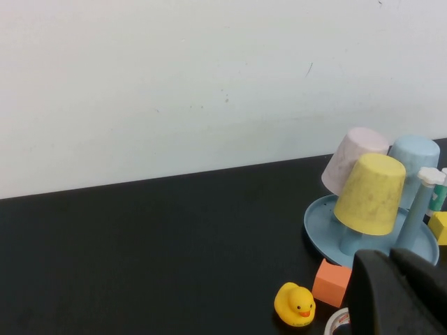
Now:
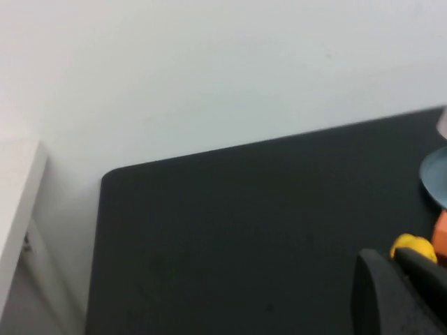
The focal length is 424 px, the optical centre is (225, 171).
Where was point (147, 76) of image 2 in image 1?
[24, 102]
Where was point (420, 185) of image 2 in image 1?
[303, 232]
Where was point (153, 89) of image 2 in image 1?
[31, 117]
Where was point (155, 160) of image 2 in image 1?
[28, 195]
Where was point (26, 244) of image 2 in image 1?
out of view
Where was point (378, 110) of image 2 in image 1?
[267, 154]
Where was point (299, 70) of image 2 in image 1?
[194, 110]
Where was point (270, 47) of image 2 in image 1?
[166, 85]
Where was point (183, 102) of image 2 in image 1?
[66, 134]
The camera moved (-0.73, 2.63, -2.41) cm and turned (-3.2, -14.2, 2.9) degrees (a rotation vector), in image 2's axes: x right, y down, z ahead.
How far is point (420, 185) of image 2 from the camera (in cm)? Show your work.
In image 1: (303, 232)
Lens distortion: small
Corrected for the turn = (303, 232) rotated by (3.2, 14.2, -2.9) degrees = (421, 205)
Shift in y = 205 - 185 = 20 px
Pixels from centre = 205 - 171 = 34 px
Depth = (focal length * move down - pixels from centre * move ahead) / shift = (424 * 2.63 - 34 * (-2.41)) / 20 = (1115.12 - (-81.94)) / 20 = 1197.06 / 20 = 59.9 cm
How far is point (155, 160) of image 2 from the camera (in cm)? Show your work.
In image 1: (28, 195)
Lens distortion: small
Corrected for the turn = (28, 195) rotated by (3.2, 14.2, -2.9) degrees = (146, 177)
Shift in y = 177 - 160 = 17 px
Pixels from centre = 177 - 171 = 6 px
Depth = (focal length * move down - pixels from centre * move ahead) / shift = (424 * 2.63 - 6 * (-2.41)) / 17 = (1115.12 - (-14.46)) / 17 = 1129.58 / 17 = 66.4 cm
